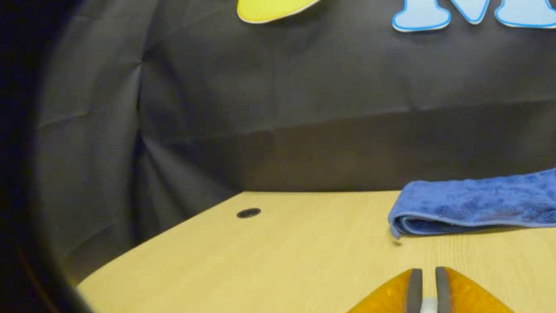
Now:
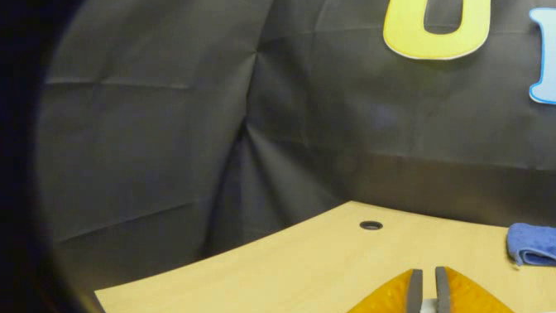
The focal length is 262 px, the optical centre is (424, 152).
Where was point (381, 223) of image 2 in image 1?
[260, 209]
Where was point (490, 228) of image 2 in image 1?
[382, 194]
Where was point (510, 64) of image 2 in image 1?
[370, 2]
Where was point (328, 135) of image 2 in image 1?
[204, 126]
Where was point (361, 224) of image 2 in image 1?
[239, 214]
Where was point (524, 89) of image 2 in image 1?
[388, 22]
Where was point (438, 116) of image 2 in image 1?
[296, 76]
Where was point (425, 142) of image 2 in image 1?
[288, 107]
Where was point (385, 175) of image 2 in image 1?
[262, 154]
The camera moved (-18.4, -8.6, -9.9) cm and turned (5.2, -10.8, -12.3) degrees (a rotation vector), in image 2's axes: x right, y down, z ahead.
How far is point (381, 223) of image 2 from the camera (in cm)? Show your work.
Match in image 1: (260, 209)
Lens distortion: too large to triangulate
Depth ≈ 64.2 cm
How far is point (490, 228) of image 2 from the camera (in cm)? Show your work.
Match in image 1: (382, 194)
Lens distortion: too large to triangulate
Depth ≈ 67.3 cm
